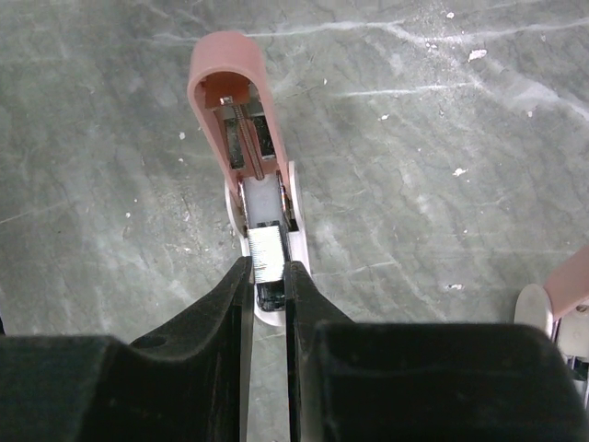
**Question:** Report the depth value at the surface at (x=387, y=132).
**Answer:** 16.9cm

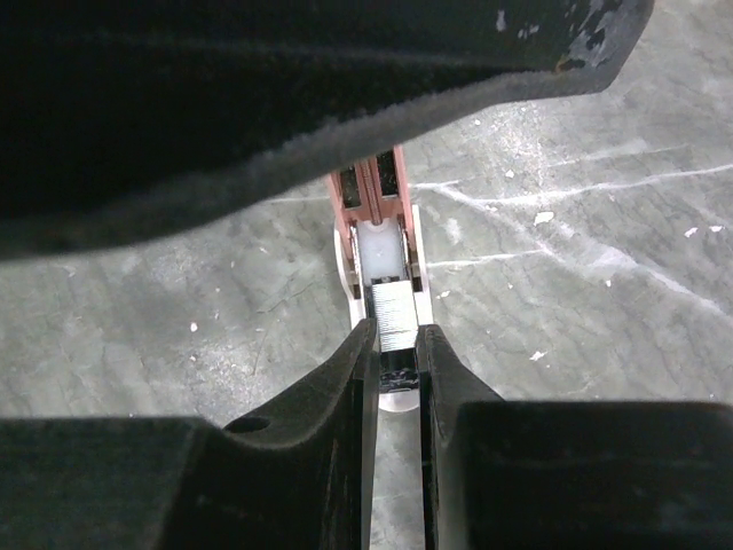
**Question:** Report the depth value at the surface at (x=455, y=288).
**Answer:** 17.3cm

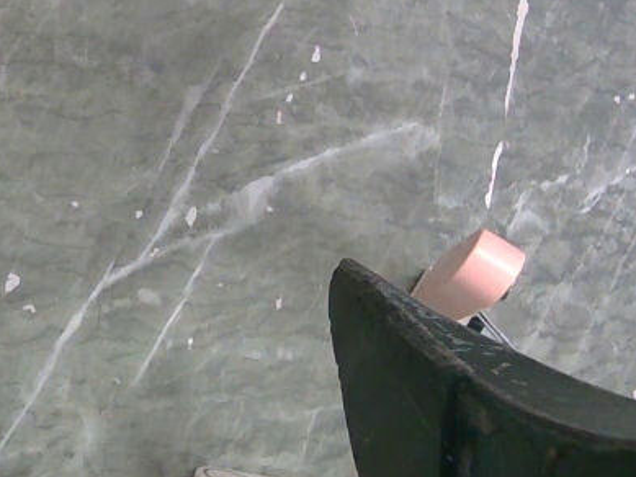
**Question:** Report the depth value at the surface at (x=584, y=2).
**Answer:** 36.1cm

